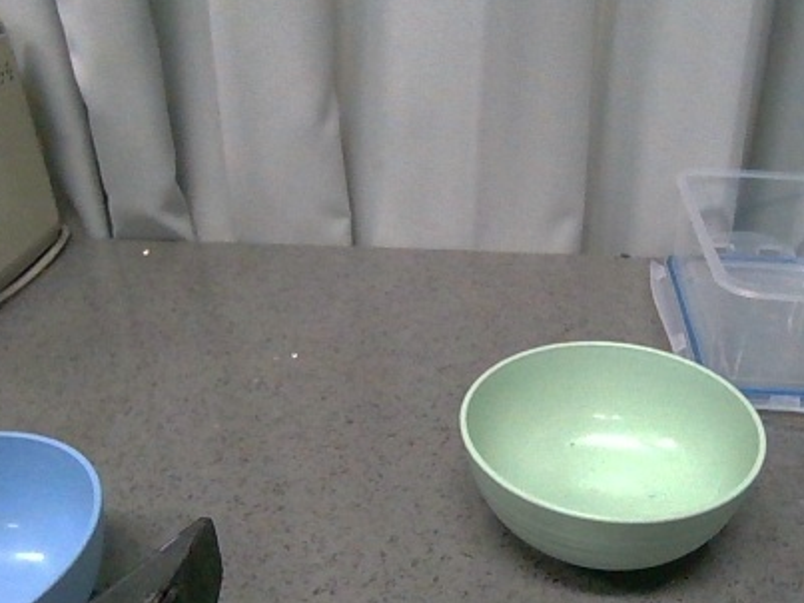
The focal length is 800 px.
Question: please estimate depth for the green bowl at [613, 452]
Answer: It's about 41.4 cm away.

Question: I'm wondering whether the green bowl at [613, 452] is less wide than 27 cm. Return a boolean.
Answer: true

